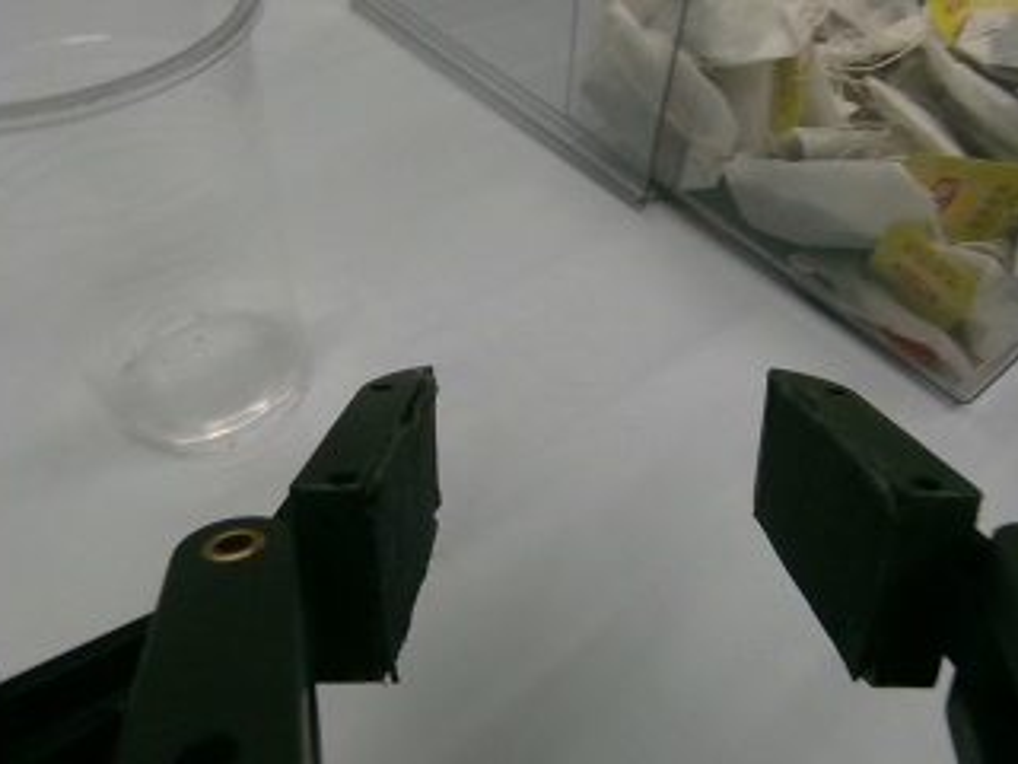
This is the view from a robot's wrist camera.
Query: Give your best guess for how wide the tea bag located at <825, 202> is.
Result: About 23 mm
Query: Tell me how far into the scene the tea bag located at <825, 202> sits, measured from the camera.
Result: About 185 mm
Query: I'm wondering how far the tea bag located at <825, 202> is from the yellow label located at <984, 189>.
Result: About 36 mm
